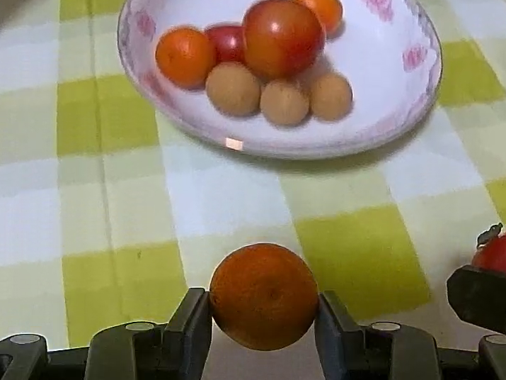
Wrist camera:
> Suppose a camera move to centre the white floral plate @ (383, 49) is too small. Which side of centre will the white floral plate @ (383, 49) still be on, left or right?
Right.
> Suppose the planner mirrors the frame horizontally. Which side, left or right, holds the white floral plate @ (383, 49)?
Left.
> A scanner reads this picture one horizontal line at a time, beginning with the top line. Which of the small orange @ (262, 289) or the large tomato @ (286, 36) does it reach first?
The large tomato.
